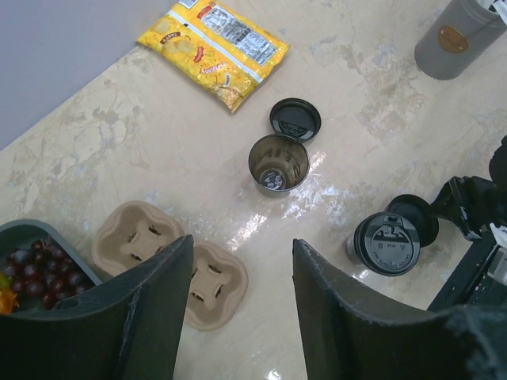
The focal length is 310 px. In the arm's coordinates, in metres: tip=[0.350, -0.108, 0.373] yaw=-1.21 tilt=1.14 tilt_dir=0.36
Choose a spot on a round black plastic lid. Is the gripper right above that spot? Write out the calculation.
Round black plastic lid: pixel (295, 118)
Going straight down, the gripper lands at: (247, 272)
Gap right in the picture ≈ 0.083 m
Gap up in the picture ≈ 0.274 m
Picture right, in the arm's axes = (cos(yaw), sin(yaw)) = (cos(-1.21), sin(-1.21)) = (0.353, -0.936)
Picture up, in the arm's axes = (-sin(yaw), cos(yaw)) = (0.936, 0.353)
Move = gap right × picture right + gap up × picture up = 0.083 × (0.353, -0.936) + 0.274 × (0.936, 0.353) = (0.286, 0.019) m
Target = tip + move = (0.350, -0.108) + (0.286, 0.019) = (0.636, -0.089) m
Distance to move = √(0.286² + 0.019²) = 0.287 m
Lined up (within 0.02 m)? 0.287 ≥ 0.02, so no
